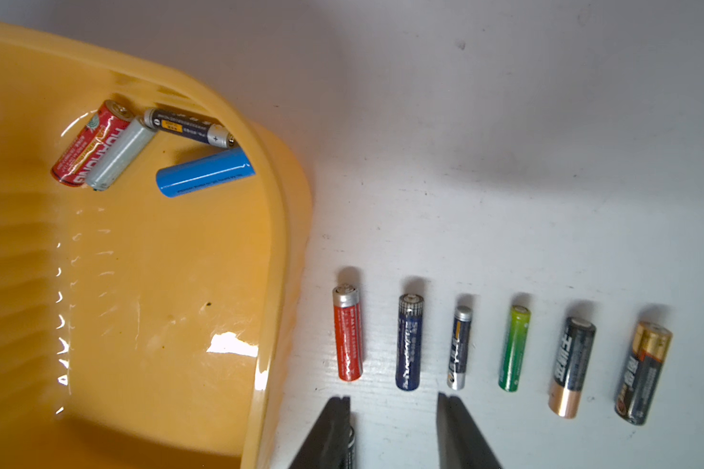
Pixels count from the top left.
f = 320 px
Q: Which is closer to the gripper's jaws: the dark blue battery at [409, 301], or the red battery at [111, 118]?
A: The dark blue battery.
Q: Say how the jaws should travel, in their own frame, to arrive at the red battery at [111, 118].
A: 13.4 cm left, 6.4 cm up and 9.6 cm forward.
